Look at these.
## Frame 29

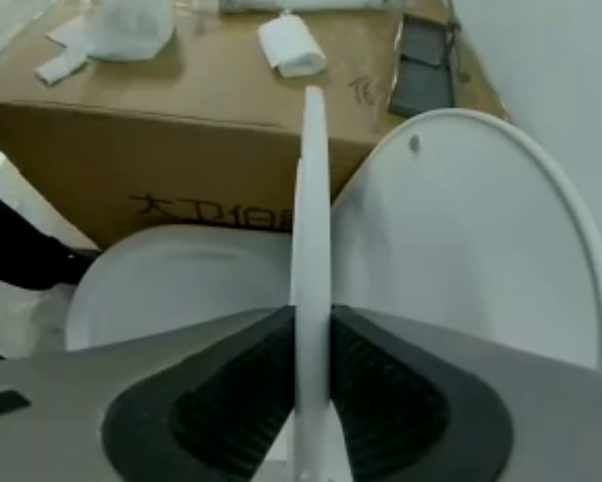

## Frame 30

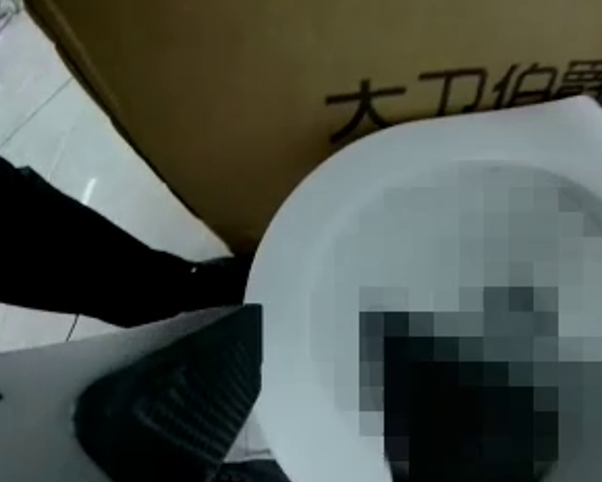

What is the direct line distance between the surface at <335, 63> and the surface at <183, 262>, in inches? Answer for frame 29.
16.8 in
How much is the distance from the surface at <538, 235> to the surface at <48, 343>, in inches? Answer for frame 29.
42.6 in
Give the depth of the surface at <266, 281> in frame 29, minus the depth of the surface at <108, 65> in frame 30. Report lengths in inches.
13.9 in
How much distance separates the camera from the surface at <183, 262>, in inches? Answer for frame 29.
21.9 in
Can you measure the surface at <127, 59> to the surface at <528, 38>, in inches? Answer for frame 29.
23.8 in
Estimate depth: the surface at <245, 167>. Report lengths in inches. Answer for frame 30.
14.1 in
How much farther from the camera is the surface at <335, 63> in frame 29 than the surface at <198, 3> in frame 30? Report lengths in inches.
9.4 in
